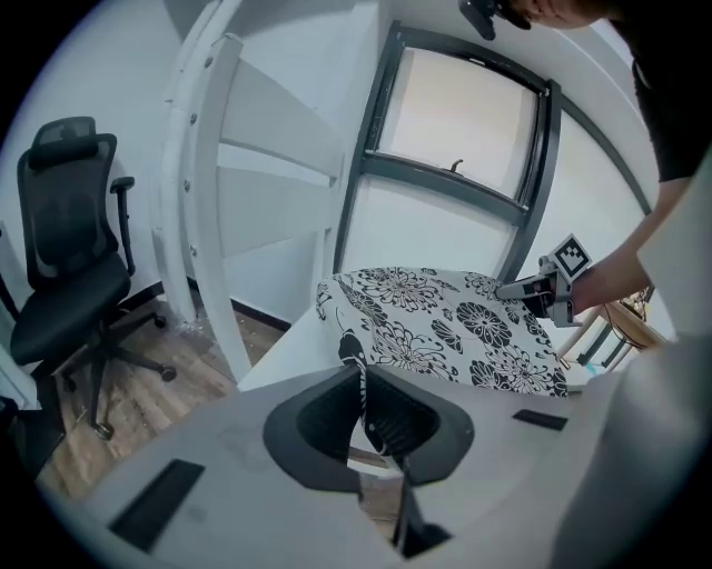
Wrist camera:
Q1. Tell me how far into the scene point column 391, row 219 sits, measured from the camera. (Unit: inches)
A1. Approximately 31.2 inches

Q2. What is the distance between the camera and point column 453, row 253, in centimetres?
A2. Approximately 80.4 centimetres

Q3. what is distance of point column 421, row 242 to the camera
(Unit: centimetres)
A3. Approximately 81.5 centimetres

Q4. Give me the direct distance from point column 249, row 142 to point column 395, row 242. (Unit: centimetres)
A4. Approximately 76.2 centimetres

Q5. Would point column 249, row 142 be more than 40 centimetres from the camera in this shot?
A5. No

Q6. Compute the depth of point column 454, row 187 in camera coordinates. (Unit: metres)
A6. Approximately 0.663 metres

